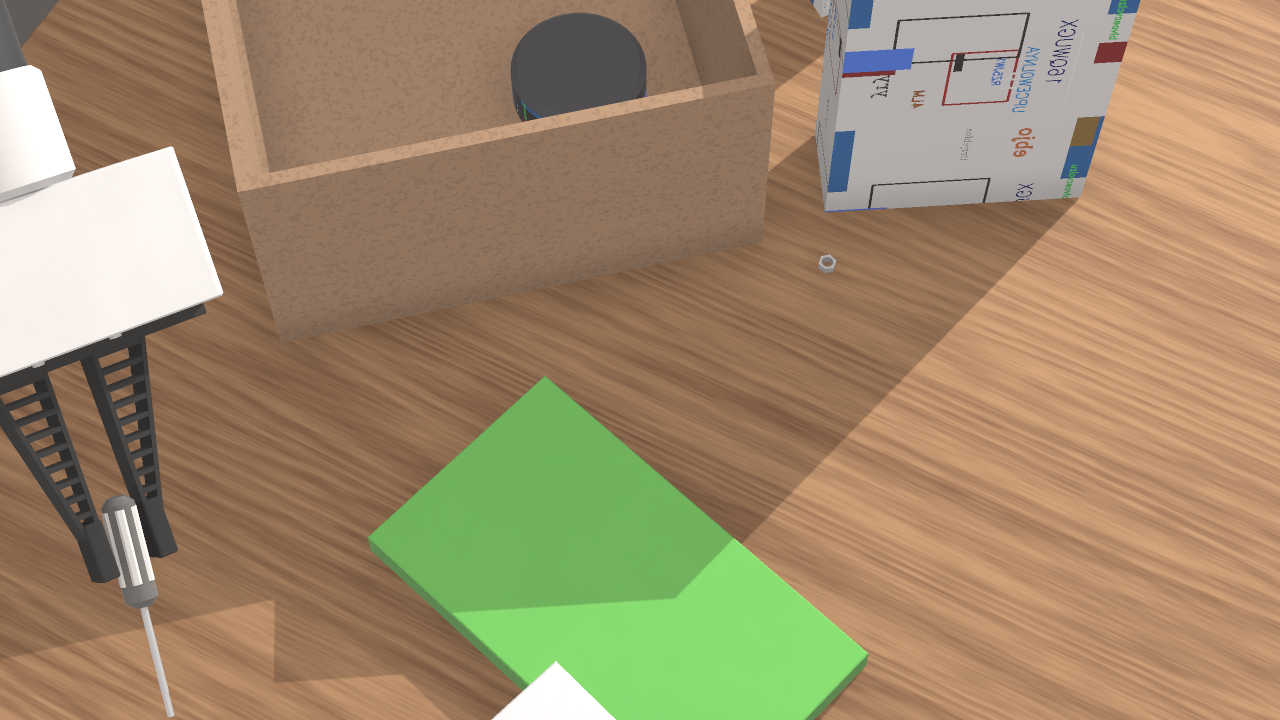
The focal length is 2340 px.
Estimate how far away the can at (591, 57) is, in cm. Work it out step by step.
True size ~ 8.3 cm
Edges: (511, 74), (641, 48)
Size in the image = sqrt((641 - 511)**2 + (74 - 48)**2) = 133 px
Distance = focal length * true size / size in the image = 2340 * 8.3 / 133 = 146.0 cm
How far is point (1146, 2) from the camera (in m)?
1.528
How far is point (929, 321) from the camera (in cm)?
141.6
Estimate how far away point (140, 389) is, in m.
0.958
